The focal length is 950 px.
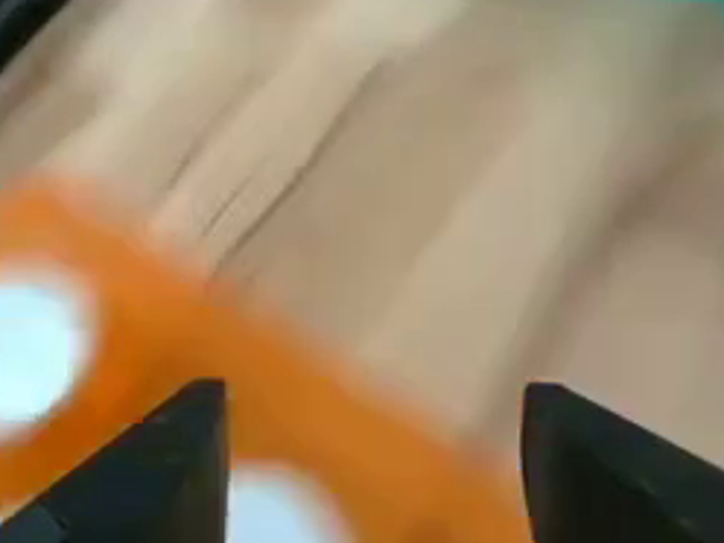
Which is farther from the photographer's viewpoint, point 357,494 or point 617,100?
point 617,100

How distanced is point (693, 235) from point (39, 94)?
0.24 m

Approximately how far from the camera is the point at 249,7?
1.218ft

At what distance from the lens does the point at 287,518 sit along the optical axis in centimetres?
22.3

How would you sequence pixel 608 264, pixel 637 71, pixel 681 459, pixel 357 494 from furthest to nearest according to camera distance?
1. pixel 637 71
2. pixel 608 264
3. pixel 357 494
4. pixel 681 459

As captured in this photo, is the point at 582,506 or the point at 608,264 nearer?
the point at 582,506

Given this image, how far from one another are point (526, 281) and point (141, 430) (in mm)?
239

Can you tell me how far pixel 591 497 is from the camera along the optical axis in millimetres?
88

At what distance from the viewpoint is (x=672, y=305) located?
0.31 meters

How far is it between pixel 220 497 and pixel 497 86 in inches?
10.82

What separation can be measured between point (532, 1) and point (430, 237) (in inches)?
4.29

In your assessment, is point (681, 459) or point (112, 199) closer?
point (681, 459)

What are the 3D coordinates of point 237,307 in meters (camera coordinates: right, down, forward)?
(-0.042, 0.012, 0.316)

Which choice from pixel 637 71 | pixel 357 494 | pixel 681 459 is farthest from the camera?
pixel 637 71

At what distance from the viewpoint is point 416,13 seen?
36.6cm

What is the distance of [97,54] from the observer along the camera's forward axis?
0.36 metres

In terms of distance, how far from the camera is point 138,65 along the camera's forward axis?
0.36m

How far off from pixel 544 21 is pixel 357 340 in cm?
14.5

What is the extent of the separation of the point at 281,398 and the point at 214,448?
0.21m

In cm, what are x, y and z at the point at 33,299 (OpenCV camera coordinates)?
(-8.8, 0.7, 24.8)

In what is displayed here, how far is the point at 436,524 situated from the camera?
11.17 inches

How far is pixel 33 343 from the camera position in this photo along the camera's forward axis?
243 mm

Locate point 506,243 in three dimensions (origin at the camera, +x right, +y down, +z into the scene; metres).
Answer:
(0.048, -0.009, 0.322)
